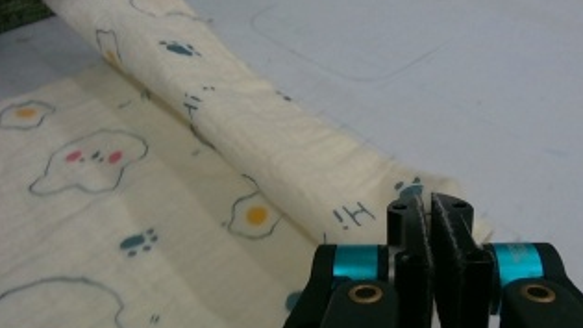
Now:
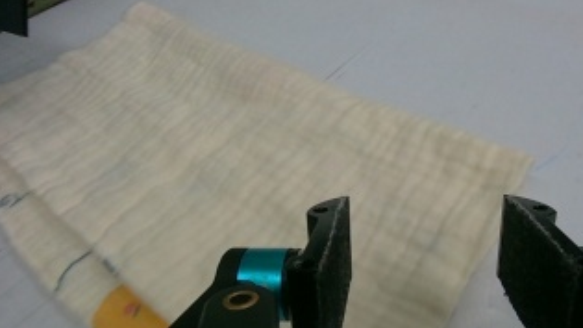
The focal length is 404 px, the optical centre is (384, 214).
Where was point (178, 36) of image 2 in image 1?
[289, 13]
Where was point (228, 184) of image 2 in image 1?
[337, 129]
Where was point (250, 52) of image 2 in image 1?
[351, 34]
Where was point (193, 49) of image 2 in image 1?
[302, 24]
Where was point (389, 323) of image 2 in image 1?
hidden
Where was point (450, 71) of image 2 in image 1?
[522, 70]
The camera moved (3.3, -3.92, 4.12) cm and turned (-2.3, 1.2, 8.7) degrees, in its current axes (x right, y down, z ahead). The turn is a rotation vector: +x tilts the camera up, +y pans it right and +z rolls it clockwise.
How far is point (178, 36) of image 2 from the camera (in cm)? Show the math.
Same point in image 1: (289, 13)
Lens distortion: small
Corrected for the turn = (289, 13) rotated by (2.3, -1.2, -8.7) degrees = (247, 9)
Shift in x = 247 − 178 = 69 px
Pixels from centre = 247 − 384 = -137 px
Depth = (focal length × move right − pixels from centre × move ahead) ÷ shift = (404 × 3.3 − (-137) × 4.12) ÷ 69 = (1333.2 − (-564.44)) ÷ 69 = 1897.64 ÷ 69 = 27.5 cm
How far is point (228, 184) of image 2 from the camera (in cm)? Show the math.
Same point in image 1: (337, 129)
Lens distortion: small
Corrected for the turn = (337, 129) rotated by (2.3, -1.2, -8.7) degrees = (314, 121)
Shift in x = 314 − 228 = 86 px
Pixels from centre = 314 − 384 = -70 px
Depth = (focal length × move right − pixels from centre × move ahead) ÷ shift = (404 × 3.3 − (-70) × 4.12) ÷ 86 = (1333.2 − (-288.4)) ÷ 86 = 1621.6 ÷ 86 = 18.9 cm
